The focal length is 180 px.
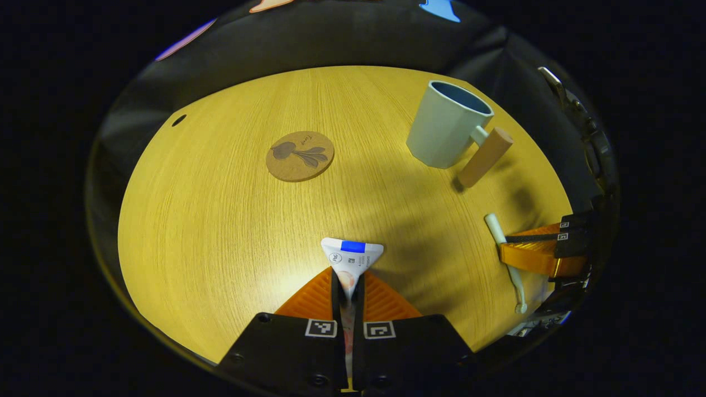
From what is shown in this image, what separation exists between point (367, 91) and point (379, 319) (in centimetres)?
39.6

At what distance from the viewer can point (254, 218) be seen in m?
0.155

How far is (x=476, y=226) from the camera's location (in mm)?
172

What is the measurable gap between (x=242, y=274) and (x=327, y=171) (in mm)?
148

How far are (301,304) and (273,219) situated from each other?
0.098 m

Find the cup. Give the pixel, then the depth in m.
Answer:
[447,124], 0.133 m

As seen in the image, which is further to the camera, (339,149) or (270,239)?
(339,149)

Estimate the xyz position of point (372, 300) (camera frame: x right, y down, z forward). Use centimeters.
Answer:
(1.2, 7.1, 9.3)

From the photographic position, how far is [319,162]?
7.44 inches

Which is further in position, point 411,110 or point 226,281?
point 411,110

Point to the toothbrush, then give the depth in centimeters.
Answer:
(496, 229), 15.6 centimeters

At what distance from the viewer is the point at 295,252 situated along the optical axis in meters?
0.144

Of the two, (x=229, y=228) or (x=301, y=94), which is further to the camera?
(x=301, y=94)

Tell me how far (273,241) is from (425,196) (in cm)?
16.4

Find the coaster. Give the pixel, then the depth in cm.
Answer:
(300,156), 19.2 cm

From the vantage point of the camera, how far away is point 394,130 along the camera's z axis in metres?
0.242

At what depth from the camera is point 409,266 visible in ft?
0.475

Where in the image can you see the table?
(218,220)

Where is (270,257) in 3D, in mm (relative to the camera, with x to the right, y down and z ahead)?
(-73, 59, 139)

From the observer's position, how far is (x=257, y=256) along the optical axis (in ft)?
0.452

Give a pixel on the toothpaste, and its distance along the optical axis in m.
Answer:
(351,256), 0.130 m

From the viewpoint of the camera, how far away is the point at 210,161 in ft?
0.617
